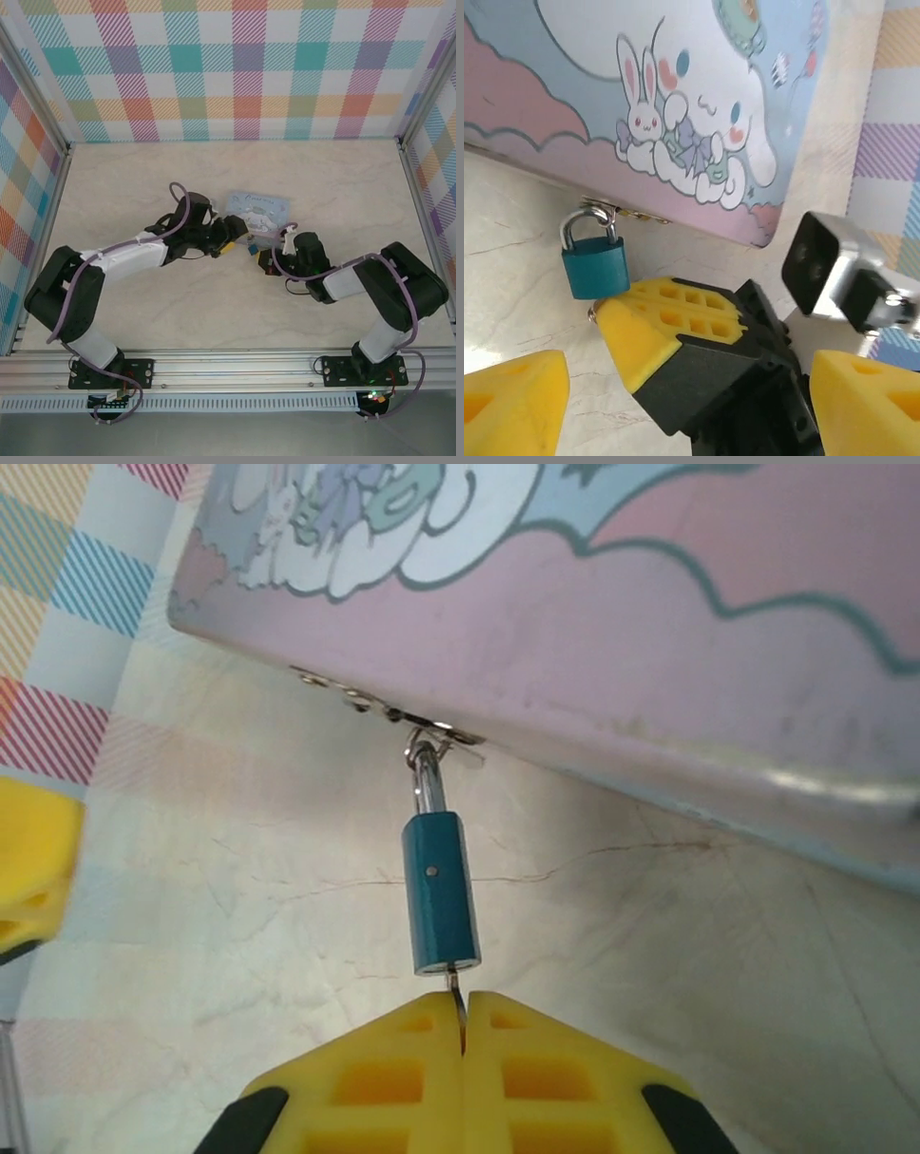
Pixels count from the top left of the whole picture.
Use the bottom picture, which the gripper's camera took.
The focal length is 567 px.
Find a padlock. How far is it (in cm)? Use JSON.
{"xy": [438, 897], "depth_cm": 8.9}
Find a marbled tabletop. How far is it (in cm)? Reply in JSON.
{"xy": [218, 897], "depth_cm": 26.4}
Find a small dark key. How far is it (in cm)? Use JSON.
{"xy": [455, 986], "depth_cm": 9.0}
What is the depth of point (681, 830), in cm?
11.0
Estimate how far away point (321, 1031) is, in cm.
17.9
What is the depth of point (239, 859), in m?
0.257
